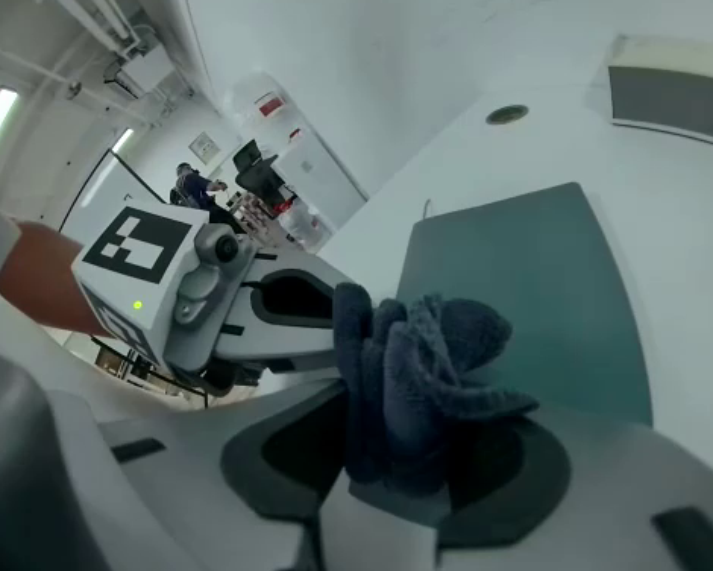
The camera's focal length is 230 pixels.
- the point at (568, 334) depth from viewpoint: 3.3 inches
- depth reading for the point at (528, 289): 4.3 inches
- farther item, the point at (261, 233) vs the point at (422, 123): the point at (261, 233)
